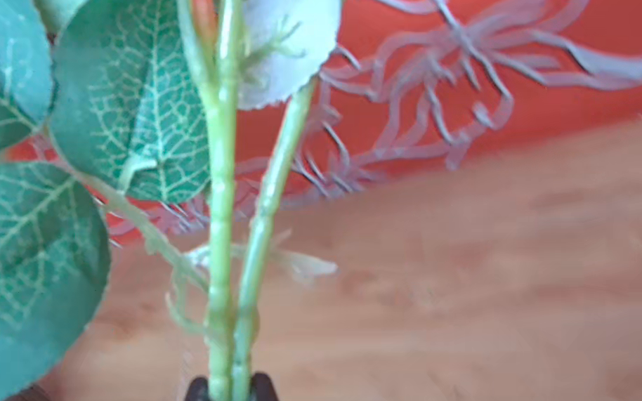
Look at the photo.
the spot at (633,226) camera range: 0.498 meters
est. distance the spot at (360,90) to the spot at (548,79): 0.209 meters
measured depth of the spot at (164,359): 0.551 meters
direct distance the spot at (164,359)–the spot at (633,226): 0.488 meters
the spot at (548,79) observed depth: 0.591 meters
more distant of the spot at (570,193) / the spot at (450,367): The spot at (570,193)
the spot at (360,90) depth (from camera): 0.607 meters
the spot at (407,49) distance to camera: 0.574 meters
